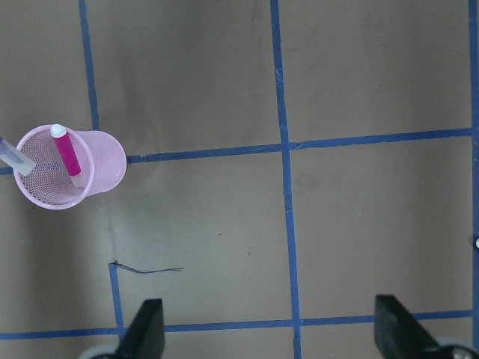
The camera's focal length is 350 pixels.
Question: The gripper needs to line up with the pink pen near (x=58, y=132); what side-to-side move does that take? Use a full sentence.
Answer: Seen from the wrist camera, the pink pen near (x=58, y=132) is offset from the fingertips by 7.7 in to the left.

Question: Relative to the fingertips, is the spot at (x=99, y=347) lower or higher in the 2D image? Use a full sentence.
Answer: In the 2D image, the spot at (x=99, y=347) appears lower than the fingertips.

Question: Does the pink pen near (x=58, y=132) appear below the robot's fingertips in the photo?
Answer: No.

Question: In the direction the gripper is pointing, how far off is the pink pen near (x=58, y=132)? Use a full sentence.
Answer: Depth-wise, along the approach, the pink pen near (x=58, y=132) lies in front of the fingers by 7.9 in.

